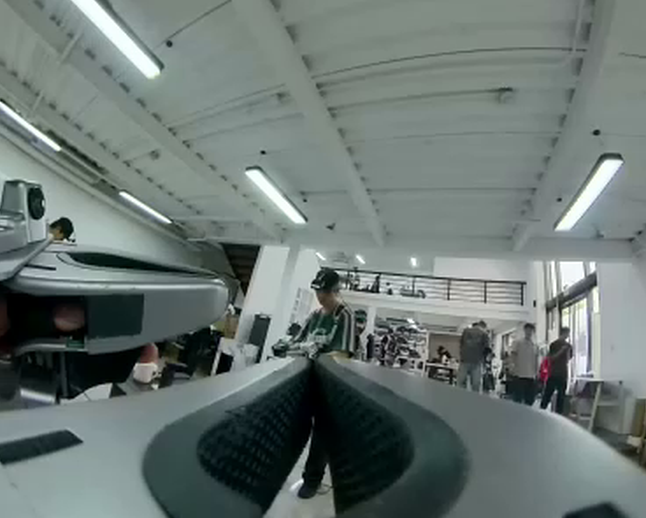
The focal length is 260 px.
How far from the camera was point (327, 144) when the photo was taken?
2632mm

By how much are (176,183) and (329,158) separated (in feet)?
11.587

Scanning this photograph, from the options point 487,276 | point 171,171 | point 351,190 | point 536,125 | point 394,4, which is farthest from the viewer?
point 487,276

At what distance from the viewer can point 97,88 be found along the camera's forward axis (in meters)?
2.181

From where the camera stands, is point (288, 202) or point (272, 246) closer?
point (288, 202)

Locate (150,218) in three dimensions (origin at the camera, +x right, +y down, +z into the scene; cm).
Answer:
(-401.2, -84.6, 539.5)

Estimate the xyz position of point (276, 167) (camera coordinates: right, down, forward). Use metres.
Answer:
(-0.660, -1.285, 3.543)

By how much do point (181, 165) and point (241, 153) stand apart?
1.444 meters

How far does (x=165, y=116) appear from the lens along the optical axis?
2845mm

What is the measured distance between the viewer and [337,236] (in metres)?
5.079

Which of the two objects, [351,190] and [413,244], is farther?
[413,244]

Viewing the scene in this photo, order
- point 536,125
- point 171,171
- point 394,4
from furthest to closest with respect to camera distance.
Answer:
point 171,171, point 536,125, point 394,4

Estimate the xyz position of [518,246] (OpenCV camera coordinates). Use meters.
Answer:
(3.143, -0.116, 3.729)

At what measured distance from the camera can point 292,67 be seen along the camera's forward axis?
1829mm

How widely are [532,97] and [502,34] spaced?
67.3cm

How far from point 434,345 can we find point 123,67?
24.727 ft

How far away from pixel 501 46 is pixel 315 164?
7.976ft

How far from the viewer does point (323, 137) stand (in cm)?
253.7

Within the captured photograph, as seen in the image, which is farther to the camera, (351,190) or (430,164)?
(351,190)

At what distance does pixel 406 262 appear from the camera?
5944 millimetres

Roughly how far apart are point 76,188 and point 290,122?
5022 mm

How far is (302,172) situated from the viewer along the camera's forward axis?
3.540 metres

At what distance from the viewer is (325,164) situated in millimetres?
3249
